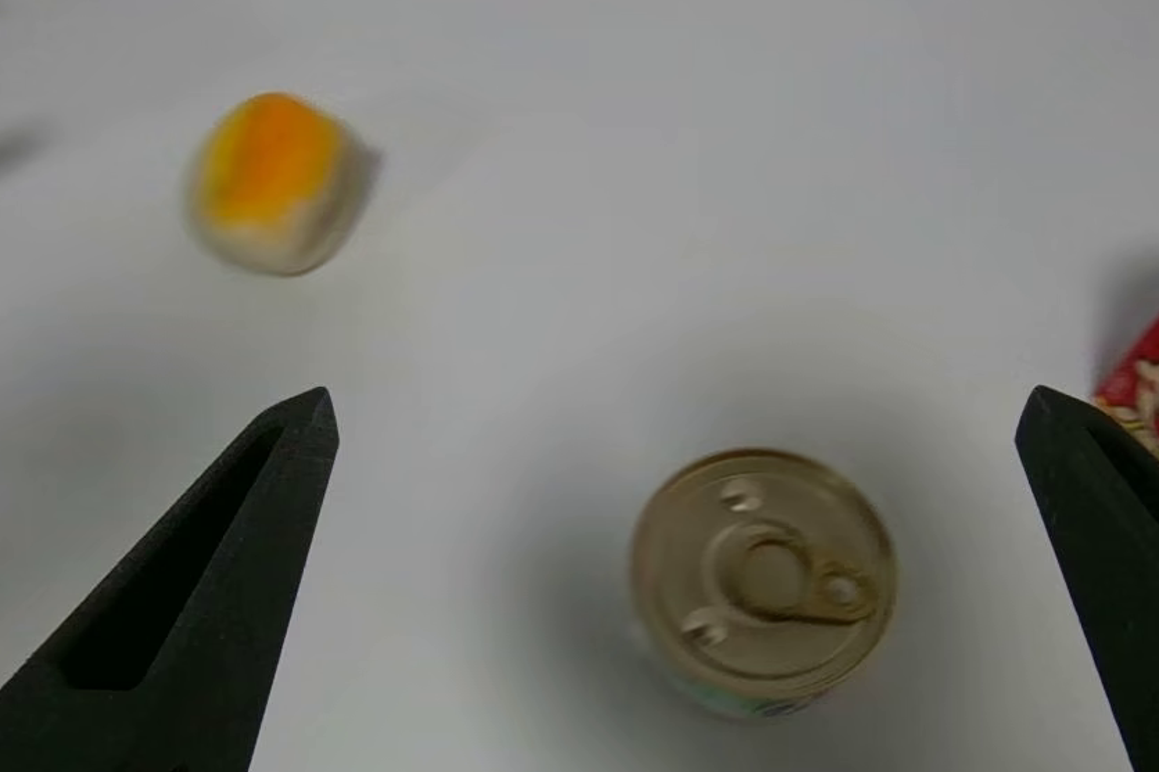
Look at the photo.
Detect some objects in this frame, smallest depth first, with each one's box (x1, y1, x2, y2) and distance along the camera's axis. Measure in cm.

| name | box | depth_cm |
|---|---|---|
| metal tin can | [631, 449, 897, 719] | 22.3 |
| yellow and white object | [187, 93, 363, 274] | 29.4 |

